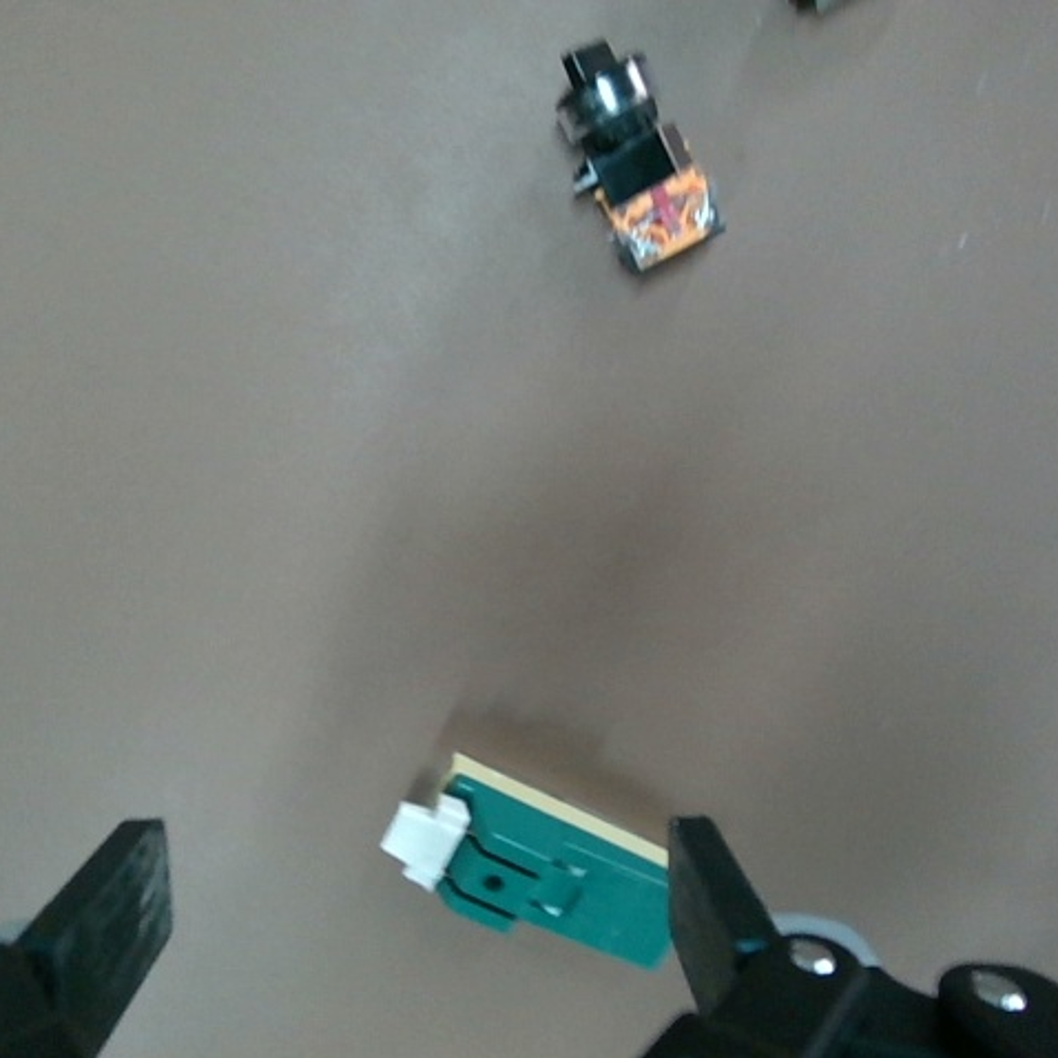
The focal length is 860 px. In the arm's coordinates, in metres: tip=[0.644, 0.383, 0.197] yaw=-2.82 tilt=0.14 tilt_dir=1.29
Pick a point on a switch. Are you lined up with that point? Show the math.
Switch: at (552, 870)
Spot straight below the gripper: (482, 567)
Gap right in the picture ~ 0.030 m
Gap up in the picture ~ -0.123 m
Picture right, in the arm's axes = (cos(yaw), sin(yaw)) = (cos(-2.82), sin(-2.82)) = (-0.949, -0.316)
Picture up, in the arm's axes = (-sin(yaw), cos(yaw)) = (0.316, -0.949)
Move = gap right * picture right + gap up * picture up = 0.030 * (-0.949, -0.316) + (-0.123) * (0.316, -0.949) = (-0.067, 0.107) m
New position = tip + move = (0.644, 0.383) + (-0.067, 0.107) = (0.577, 0.490) m
Length of the move = sqrt((-0.067)**2 + 0.107**2) = 0.126 m
Lined up (within 0.02 m)? 0.126 >= 0.02, so no
